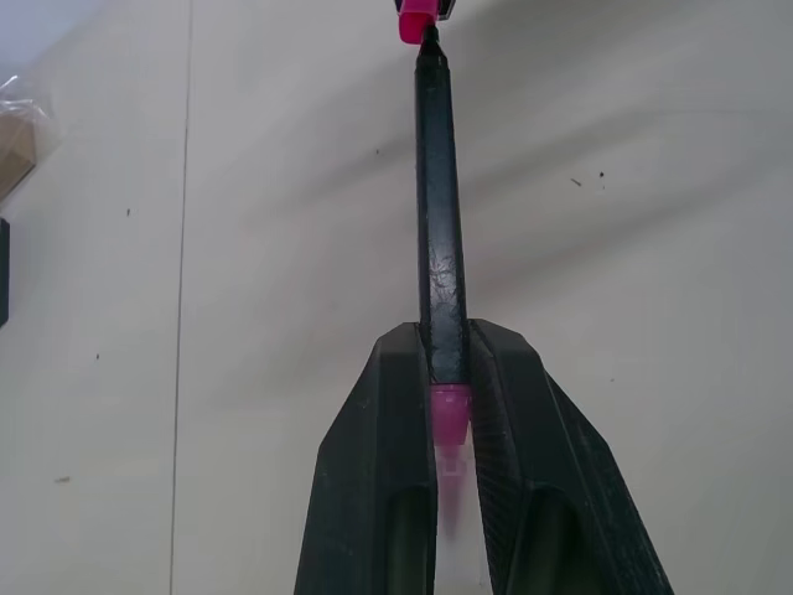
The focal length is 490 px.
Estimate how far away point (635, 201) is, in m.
0.176
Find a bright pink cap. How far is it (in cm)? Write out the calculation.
Pixel: (450, 397)
Endpoints: (451, 384), (451, 445)
Size in the image = 445 − 384 = 61 px
Physical size ≈ 1.2 cm
Depth = focal length × physical size / size in the image = 490 × 1.2 / 61 = 9.6 cm
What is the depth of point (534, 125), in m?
0.206
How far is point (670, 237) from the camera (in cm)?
16.6
